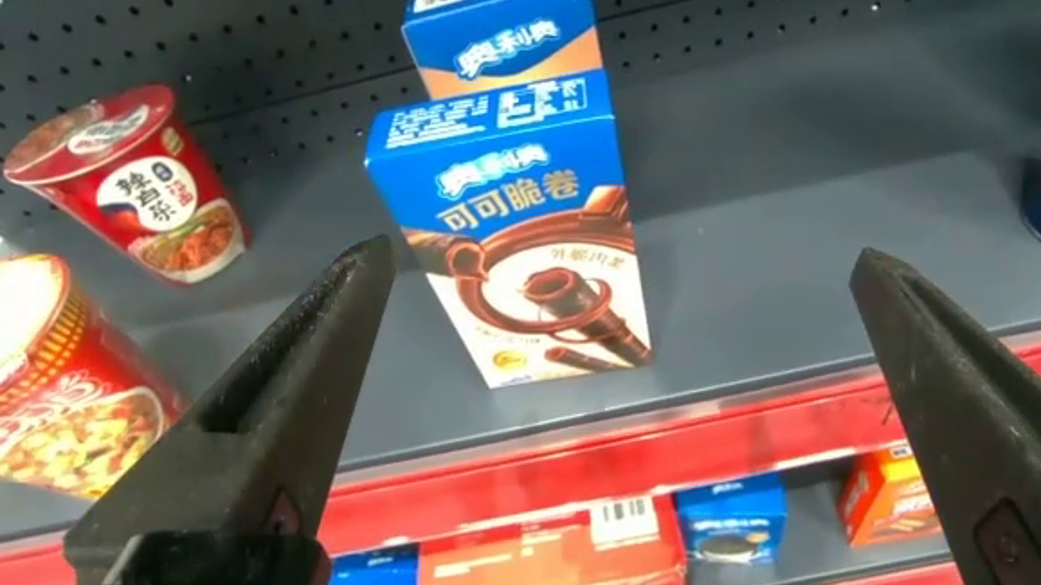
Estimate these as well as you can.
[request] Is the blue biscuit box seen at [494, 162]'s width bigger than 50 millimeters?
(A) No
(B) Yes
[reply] B
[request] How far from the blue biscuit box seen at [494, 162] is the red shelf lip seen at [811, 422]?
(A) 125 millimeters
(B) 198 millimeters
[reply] B
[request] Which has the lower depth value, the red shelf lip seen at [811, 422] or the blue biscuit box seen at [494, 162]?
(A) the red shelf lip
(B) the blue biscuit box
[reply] B
